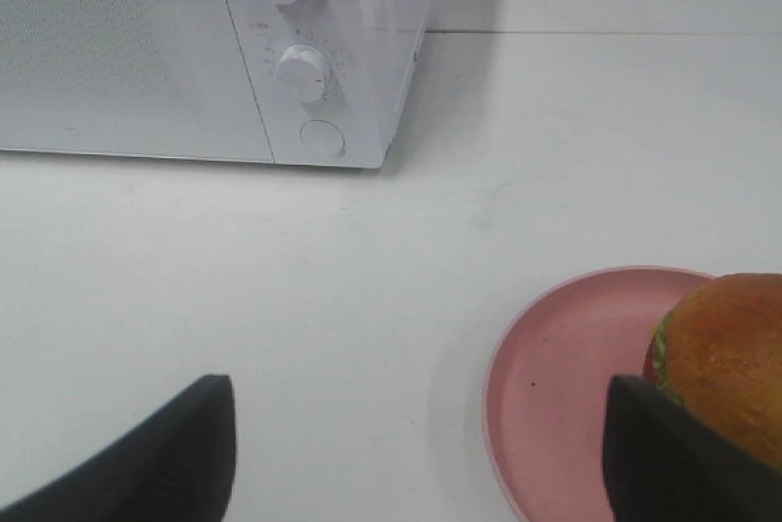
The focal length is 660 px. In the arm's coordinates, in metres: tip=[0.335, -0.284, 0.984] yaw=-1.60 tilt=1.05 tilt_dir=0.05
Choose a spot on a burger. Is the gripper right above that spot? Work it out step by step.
Burger: pixel (757, 368)
Where the gripper would land: below the image
Error right in the image ≈ 0.135 m
Error up in the image ≈ 0.096 m
Image right, in the arm's axes = (cos(yaw), sin(yaw)) = (cos(-1.60), sin(-1.60)) = (-0.029, -1.000)
Image up, in the arm's axes = (-sin(yaw), cos(yaw)) = (1.000, -0.029)
Move = error right × image right + error up × image up = 0.135 × (-0.029, -1.000) + 0.096 × (1.000, -0.029) = (0.092, -0.138) m
New position = tip + move = (0.335, -0.284) + (0.092, -0.138) = (0.427, -0.422) m
Length of the move = √(0.092² + (-0.138)²) = 0.166 m
Lined up (within 0.02 m)? 0.166 ≥ 0.02, so no
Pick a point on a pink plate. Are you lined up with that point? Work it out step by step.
Pink plate: pixel (566, 394)
Where the gripper would land: below the image
Error right in the image ≈ 0.059 m
Error up in the image ≈ 0.131 m
Image right, in the arm's axes = (cos(yaw), sin(yaw)) = (cos(-1.60), sin(-1.60)) = (-0.029, -1.000)
Image up, in the arm's axes = (-sin(yaw), cos(yaw)) = (1.000, -0.029)
Move = error right × image right + error up × image up = 0.059 × (-0.029, -1.000) + 0.131 × (1.000, -0.029) = (0.129, -0.063) m
New position = tip + move = (0.335, -0.284) + (0.129, -0.063) = (0.464, -0.347) m
Length of the move = √(0.129² + (-0.063)²) = 0.144 m
Lined up (within 0.02 m)? 0.144 ≥ 0.02, so no
